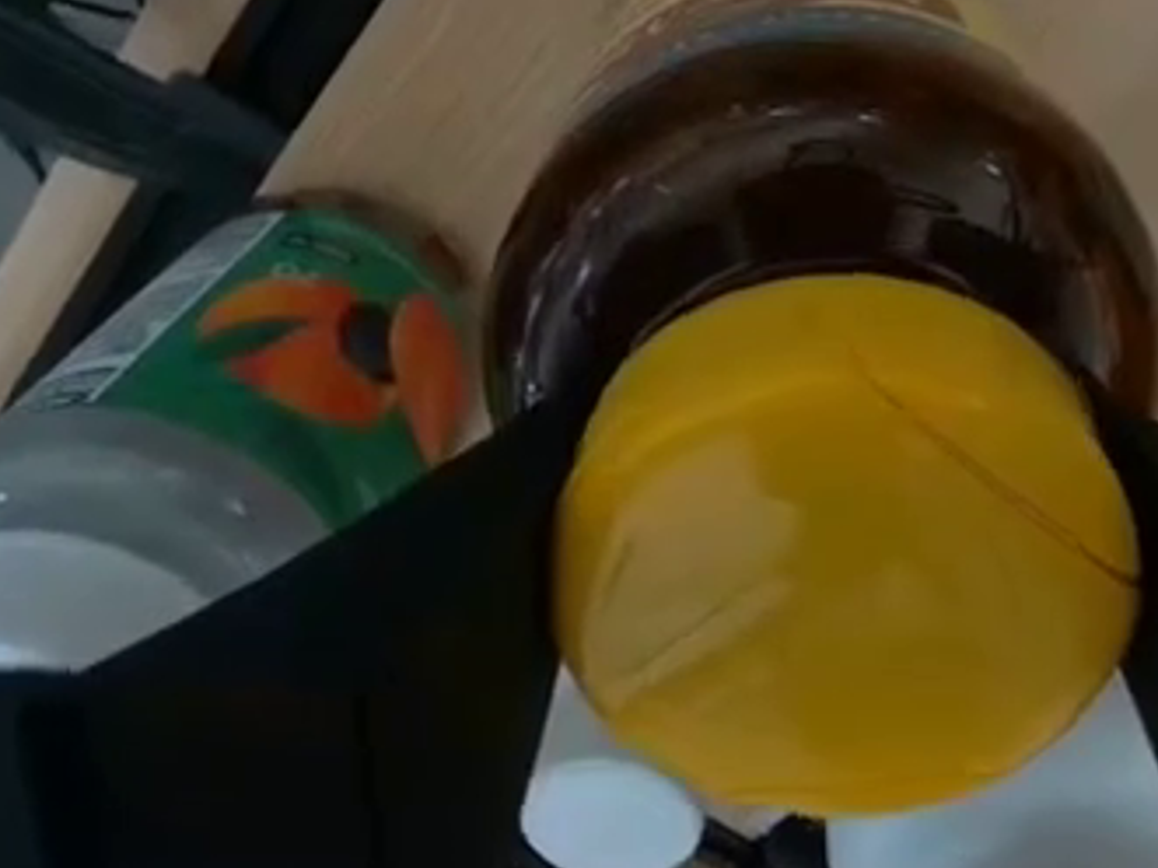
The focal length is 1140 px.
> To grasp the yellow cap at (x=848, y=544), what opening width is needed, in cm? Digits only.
4.4
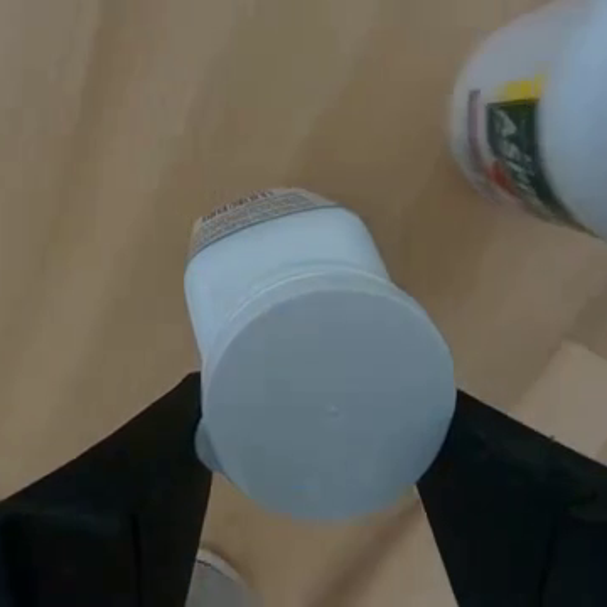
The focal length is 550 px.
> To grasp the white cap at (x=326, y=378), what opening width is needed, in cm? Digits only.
3.9
